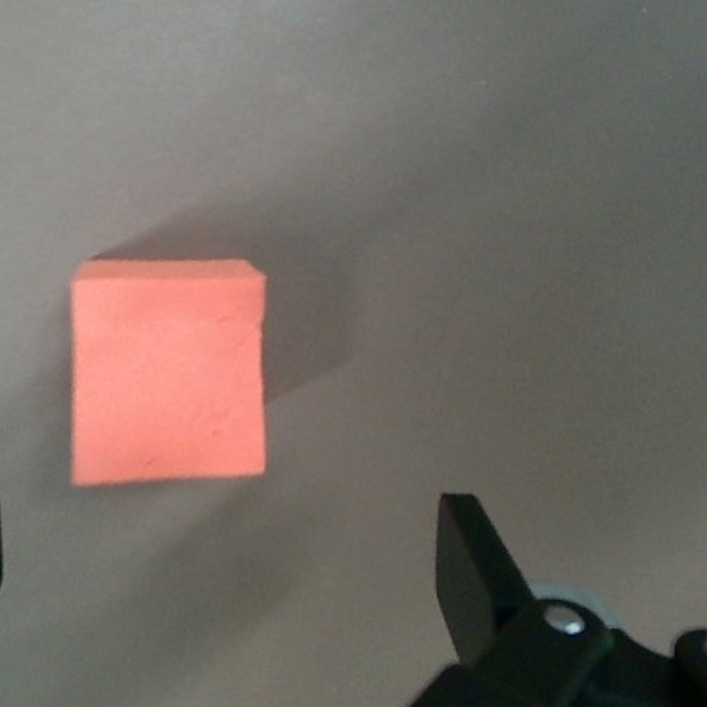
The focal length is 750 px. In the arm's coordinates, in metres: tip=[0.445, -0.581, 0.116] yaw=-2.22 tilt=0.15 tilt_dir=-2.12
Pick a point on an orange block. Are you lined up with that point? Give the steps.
Orange block: pixel (169, 391)
Going straight down, the gripper lands at: (203, 448)
Gap right in the picture ≈ -0.010 m
Gap up in the picture ≈ 0.018 m
Picture right, in the arm's axes = (cos(yaw), sin(yaw)) = (cos(-2.22), sin(-2.22)) = (-0.605, -0.797)
Picture up, in the arm's axes = (-sin(yaw), cos(yaw)) = (0.797, -0.605)
Move = gap right * picture right + gap up * picture up = -0.010 * (-0.605, -0.797) + 0.018 * (0.797, -0.605) = (0.020, -0.003) m
Target = tip + move = (0.445, -0.581) + (0.020, -0.003) = (0.465, -0.584) m
Length of the move = sqrt(0.020^2 + (-0.003)^2) = 0.02022 m
Lined up (within 0.02 m)? 0.02022 >= 0.02, so no
